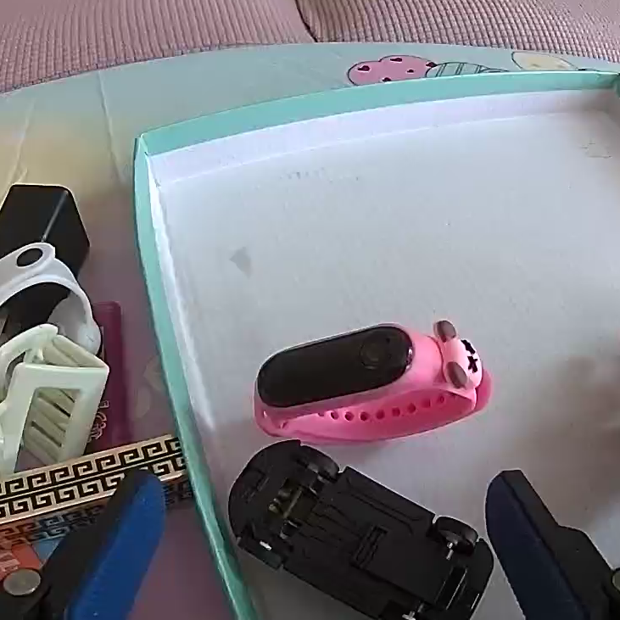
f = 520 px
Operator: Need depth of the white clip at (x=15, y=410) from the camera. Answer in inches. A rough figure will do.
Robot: 5 inches.
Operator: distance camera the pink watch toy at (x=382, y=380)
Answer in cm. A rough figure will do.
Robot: 13 centimeters.
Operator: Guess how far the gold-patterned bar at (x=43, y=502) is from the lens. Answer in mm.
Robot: 126 millimeters.
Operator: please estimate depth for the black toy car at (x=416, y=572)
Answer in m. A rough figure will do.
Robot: 0.12 meters.
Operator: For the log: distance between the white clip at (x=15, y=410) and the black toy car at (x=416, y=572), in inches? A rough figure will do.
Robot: 5 inches.
